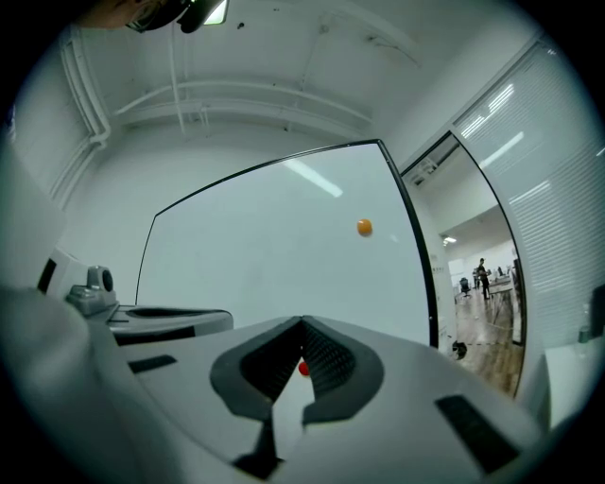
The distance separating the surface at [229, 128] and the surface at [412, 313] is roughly 2396 mm.
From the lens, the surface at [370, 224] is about 284 mm away.
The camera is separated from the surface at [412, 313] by 210 mm.
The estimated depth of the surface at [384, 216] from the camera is 280 mm.
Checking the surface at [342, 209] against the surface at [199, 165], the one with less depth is the surface at [342, 209].
